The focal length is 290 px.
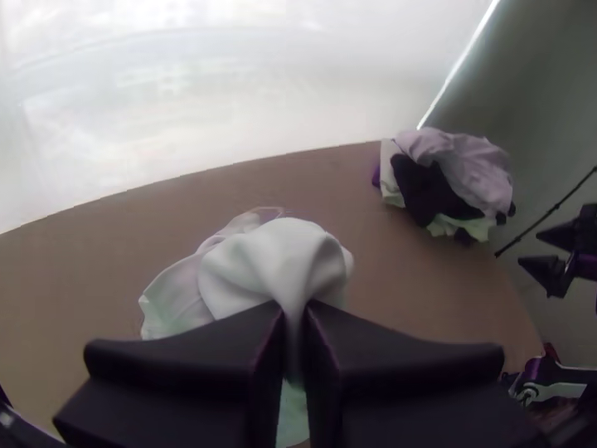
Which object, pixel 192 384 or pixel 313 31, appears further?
pixel 313 31

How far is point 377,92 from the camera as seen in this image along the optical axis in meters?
0.773

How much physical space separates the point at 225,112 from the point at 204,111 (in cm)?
5.3

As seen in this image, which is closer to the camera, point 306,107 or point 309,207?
point 309,207

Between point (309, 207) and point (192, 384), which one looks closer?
point (192, 384)

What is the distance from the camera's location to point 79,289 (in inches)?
12.87

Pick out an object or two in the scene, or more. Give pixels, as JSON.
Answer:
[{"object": "t-shirt", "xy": [271, 262]}]

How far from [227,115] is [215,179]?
193 mm

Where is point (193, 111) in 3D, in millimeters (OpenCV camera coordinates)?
(-224, -243, 554)

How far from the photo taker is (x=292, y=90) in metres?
0.636

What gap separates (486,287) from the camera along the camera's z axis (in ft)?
1.803

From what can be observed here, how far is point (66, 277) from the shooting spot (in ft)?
1.075

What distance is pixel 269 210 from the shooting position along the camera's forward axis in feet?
1.643

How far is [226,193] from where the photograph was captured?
49.9 centimetres

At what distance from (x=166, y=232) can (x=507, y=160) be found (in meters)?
0.749

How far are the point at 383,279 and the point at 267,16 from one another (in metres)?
0.537

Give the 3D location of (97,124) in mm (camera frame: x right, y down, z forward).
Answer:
(-401, -202, 445)

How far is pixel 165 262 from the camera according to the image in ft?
1.301
